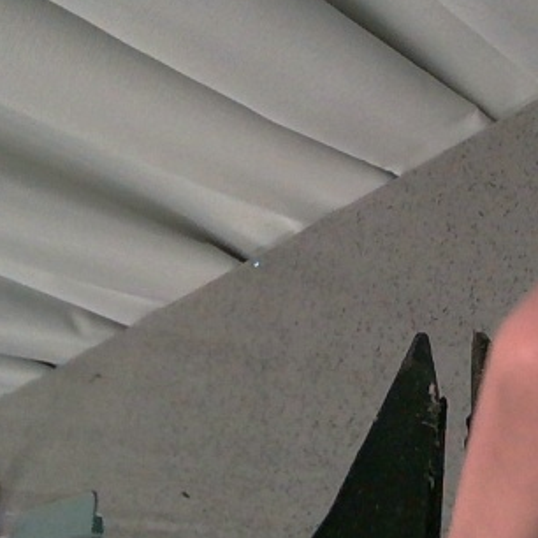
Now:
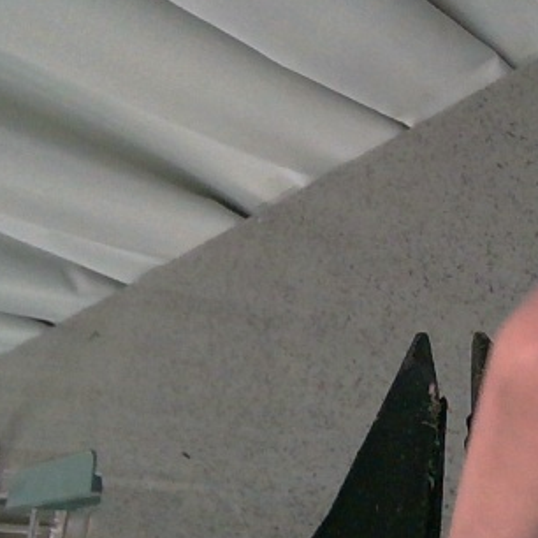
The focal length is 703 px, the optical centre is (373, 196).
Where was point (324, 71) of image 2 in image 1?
[315, 127]
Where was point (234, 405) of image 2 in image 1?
[232, 445]
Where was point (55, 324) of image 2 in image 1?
[57, 366]
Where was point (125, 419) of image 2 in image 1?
[126, 460]
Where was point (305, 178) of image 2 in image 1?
[299, 224]
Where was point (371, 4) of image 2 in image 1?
[358, 66]
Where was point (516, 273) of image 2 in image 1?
[496, 316]
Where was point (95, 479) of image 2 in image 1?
[96, 520]
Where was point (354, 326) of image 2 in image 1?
[346, 367]
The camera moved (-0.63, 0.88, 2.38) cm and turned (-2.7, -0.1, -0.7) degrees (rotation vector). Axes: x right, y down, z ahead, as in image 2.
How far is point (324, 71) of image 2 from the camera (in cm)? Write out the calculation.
Match in image 1: (315, 127)
Lens distortion: small
Corrected for the turn = (315, 127) rotated by (2.7, 0.1, 0.7) degrees = (317, 93)
Parallax in y = 93 − 71 = 22 px
Pixels from centre = 93 − 196 = -103 px
Depth = (focal length × move down − pixels from centre × move ahead) / parallax = (703 × 0.88 − (-103) × 2.38) / 22 = (618.64 − (-245.14)) / 22 = 863.78 / 22 = 39.3 cm
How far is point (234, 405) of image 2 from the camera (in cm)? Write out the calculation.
Match in image 1: (232, 445)
Lens distortion: small
Corrected for the turn = (232, 445) rotated by (2.7, 0.1, 0.7) degrees = (233, 407)
Parallax in y = 407 − 405 = 2 px, too small to triangulate
Estimated depth ≈ 49.7 cm
